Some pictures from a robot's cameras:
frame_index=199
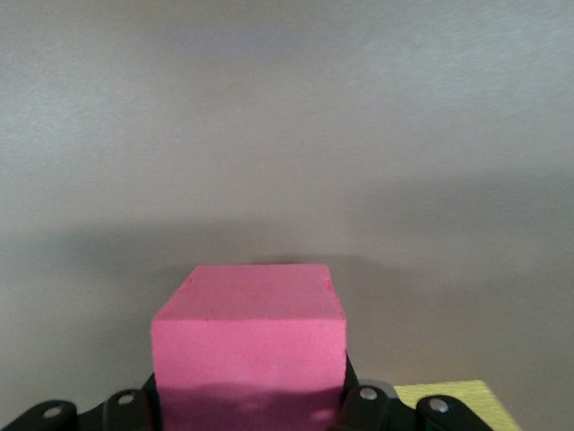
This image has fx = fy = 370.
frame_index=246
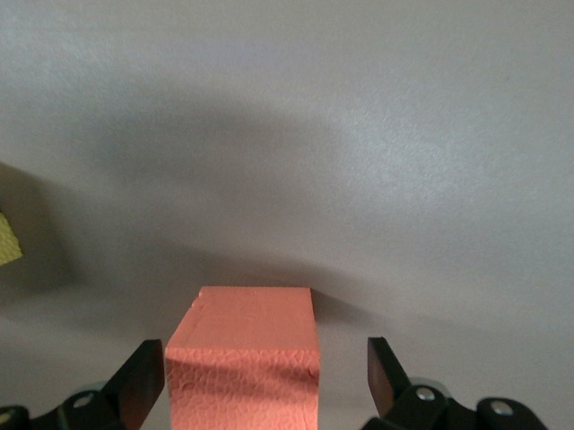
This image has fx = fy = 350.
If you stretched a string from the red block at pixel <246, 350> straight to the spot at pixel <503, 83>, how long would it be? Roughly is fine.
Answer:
172 millimetres.
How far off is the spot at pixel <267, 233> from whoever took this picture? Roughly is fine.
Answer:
184 millimetres.
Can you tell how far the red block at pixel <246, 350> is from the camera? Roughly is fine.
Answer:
130 millimetres.
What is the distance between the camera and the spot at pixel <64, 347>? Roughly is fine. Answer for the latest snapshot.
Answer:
198 millimetres.
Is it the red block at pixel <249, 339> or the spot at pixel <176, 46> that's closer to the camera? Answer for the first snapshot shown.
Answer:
The red block at pixel <249, 339>.
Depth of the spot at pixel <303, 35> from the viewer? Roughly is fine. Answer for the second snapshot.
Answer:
164 millimetres.
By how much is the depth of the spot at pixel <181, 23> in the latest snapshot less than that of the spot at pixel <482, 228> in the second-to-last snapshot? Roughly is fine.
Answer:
35 millimetres.
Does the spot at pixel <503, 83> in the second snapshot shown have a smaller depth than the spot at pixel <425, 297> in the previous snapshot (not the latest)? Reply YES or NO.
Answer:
YES.
